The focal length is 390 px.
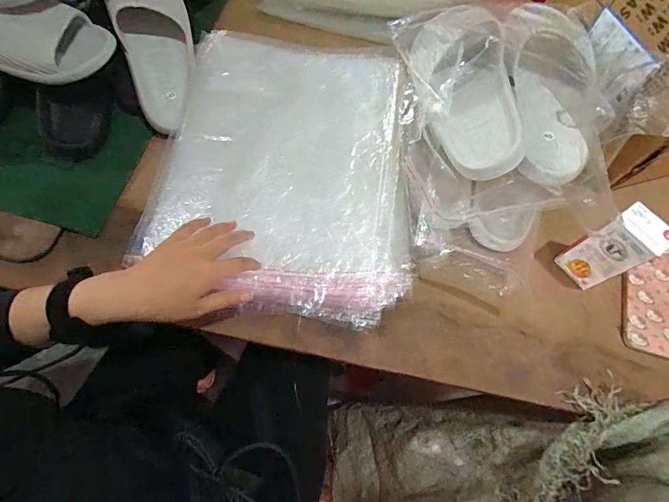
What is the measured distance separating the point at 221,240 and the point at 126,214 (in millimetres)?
220

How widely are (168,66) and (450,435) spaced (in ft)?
2.33

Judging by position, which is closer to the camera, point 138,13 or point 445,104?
point 445,104

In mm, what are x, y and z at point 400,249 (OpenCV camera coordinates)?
(84, -2, 494)

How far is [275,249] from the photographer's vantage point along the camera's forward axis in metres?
0.49

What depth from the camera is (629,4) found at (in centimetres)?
46.1

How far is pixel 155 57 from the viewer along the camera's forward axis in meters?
0.57

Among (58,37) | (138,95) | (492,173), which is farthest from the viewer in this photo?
(138,95)

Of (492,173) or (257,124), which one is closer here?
(492,173)

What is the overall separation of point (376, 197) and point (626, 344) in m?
0.36

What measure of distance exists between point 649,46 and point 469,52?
20.6 cm

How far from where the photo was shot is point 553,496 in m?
0.50

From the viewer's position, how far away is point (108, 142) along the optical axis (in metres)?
0.58

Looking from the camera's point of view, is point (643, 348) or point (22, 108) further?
point (22, 108)

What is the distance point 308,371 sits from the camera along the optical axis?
591mm

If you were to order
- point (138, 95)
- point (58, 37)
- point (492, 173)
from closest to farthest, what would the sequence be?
point (492, 173) < point (58, 37) < point (138, 95)

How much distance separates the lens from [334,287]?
46.2 cm

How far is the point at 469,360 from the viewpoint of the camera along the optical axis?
492 mm

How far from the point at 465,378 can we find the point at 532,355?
0.301 ft

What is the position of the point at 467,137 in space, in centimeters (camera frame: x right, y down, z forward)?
(16.0, -13.7, 47.0)

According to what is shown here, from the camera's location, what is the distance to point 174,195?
0.49m

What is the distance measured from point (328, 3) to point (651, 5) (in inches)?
18.28

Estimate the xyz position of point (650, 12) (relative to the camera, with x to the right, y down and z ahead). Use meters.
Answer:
(0.359, -0.270, 0.443)
